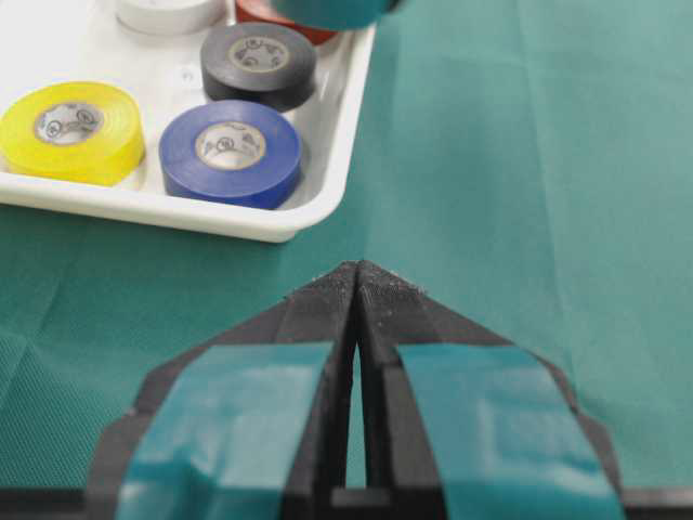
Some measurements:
The spot at pixel (195, 378) vs the green cloth near (520, 163): is the first one farther from the camera? No
The spot at pixel (403, 95) vs the spot at pixel (287, 164): is the first one farther from the camera? Yes
The spot at pixel (515, 67) vs the spot at pixel (419, 144): is the first one farther from the camera? Yes
The spot at pixel (413, 168) vs the spot at pixel (565, 54): is the first one farther from the camera? No
What is the Euclidean distance between the spot at pixel (195, 378) and the green cloth near (520, 163)? Answer in millimetres. Reply in plain English. I get 314 millimeters.
